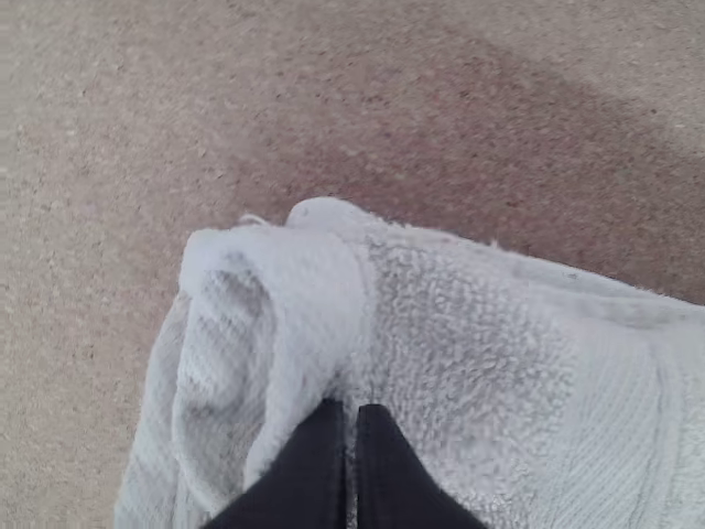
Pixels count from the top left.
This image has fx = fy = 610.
- the towel at [474, 365] range from camera (m): 0.119
- estimated depth of the spot at pixel [617, 477] (m): 0.128
- sensor-to-spot at pixel [666, 22] distance (m): 0.125
- distance camera to the spot at pixel [399, 293] (m): 0.116
